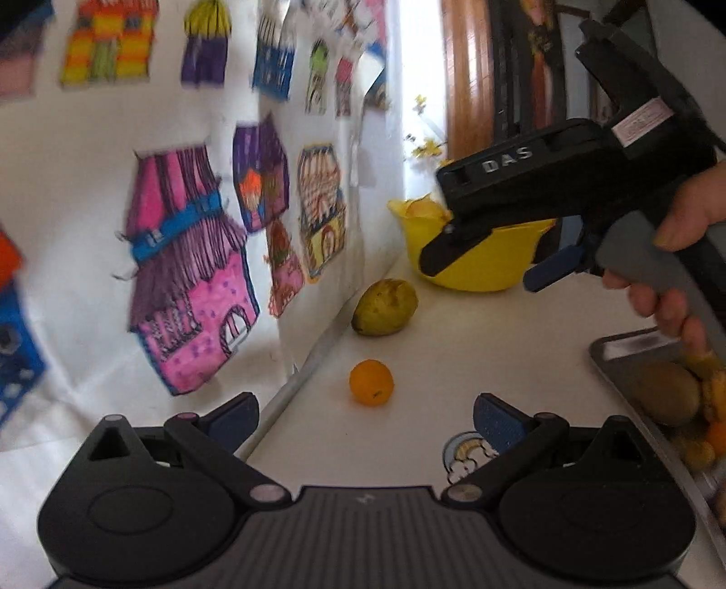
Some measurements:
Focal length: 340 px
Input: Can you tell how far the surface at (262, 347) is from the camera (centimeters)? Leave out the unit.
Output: 19.5
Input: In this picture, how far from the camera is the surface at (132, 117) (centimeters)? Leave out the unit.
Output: 8.8
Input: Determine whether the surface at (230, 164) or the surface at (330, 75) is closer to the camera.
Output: surface at (230, 164)
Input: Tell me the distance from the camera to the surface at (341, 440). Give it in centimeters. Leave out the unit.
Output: 21.7
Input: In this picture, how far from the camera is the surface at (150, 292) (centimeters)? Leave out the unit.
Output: 12.0
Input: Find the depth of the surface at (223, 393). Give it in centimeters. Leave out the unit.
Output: 16.5
